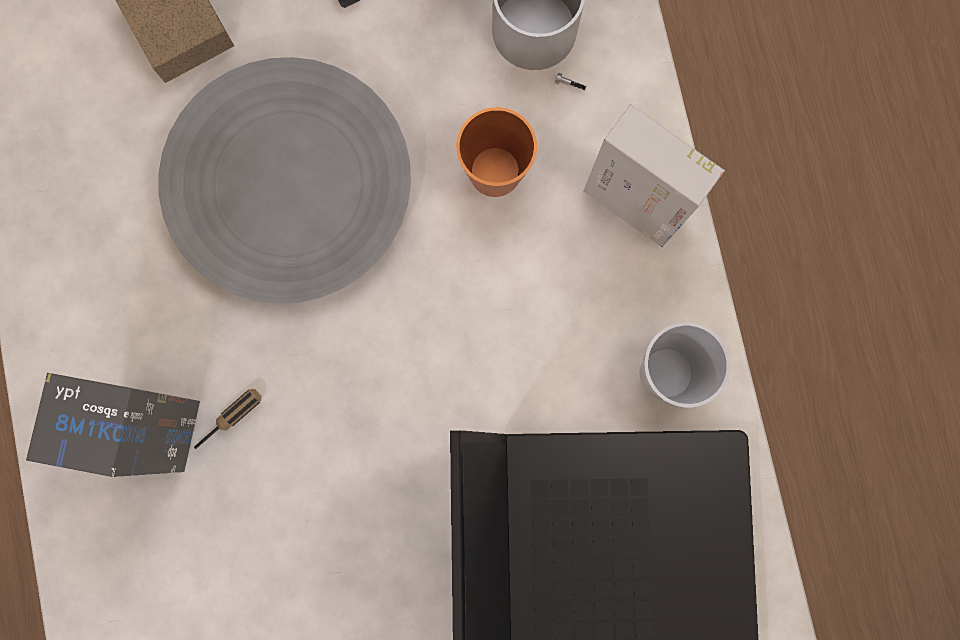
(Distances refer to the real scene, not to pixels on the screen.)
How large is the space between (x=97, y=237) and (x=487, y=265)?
0.389m

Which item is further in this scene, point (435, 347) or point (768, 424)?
point (768, 424)

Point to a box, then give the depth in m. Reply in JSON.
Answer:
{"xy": [111, 428], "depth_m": 0.802}

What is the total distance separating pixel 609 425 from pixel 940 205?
4.201ft

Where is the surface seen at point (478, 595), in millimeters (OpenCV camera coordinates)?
(-1, 219, 819)

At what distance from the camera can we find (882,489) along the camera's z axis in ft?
6.269

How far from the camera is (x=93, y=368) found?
1008 millimetres

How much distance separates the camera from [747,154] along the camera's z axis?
6.535ft

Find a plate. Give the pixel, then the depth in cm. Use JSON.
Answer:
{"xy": [284, 180], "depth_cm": 102.8}

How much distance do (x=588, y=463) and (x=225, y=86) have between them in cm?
51.5

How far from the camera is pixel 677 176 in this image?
854 mm

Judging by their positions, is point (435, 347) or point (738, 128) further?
point (738, 128)

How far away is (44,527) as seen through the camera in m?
0.988

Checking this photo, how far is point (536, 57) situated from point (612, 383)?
32.9cm

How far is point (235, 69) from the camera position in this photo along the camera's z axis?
102.2cm

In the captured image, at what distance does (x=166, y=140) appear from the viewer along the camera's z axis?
3.322 feet

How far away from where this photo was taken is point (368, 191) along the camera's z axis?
3.356 ft

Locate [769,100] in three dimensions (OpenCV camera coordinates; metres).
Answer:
(0.565, -0.428, 2.006)

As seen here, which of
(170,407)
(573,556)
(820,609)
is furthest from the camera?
(820,609)
